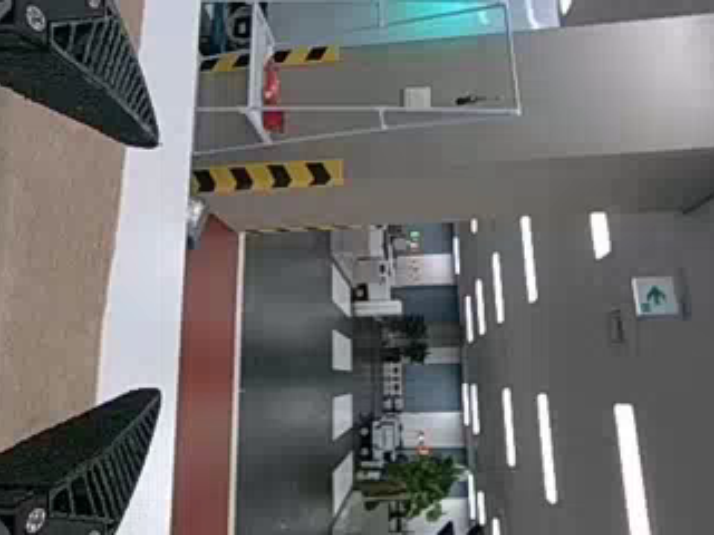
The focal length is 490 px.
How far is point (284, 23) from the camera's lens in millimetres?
2427

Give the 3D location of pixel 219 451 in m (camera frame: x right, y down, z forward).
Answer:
(-0.800, 1.073, 2.805)

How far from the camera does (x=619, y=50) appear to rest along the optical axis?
2226mm

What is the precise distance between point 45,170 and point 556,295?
18.635 feet

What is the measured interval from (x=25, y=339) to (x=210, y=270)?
2.499 m

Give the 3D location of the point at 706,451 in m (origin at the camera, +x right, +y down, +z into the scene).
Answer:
(1.949, 1.029, 2.709)

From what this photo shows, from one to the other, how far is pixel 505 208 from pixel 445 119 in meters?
0.745

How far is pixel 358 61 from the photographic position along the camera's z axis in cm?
238.7

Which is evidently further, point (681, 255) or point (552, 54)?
point (681, 255)

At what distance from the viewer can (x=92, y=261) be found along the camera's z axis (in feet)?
1.409

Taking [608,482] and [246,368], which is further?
[608,482]

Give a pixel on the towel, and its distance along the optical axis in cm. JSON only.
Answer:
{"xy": [32, 257], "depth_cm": 36.8}

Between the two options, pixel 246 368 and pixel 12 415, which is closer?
pixel 12 415

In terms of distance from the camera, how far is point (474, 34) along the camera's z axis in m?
2.361

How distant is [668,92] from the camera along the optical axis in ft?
7.036

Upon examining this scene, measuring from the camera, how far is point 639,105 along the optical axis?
2146 millimetres

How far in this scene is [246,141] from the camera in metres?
2.294

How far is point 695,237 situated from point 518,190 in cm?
112.8
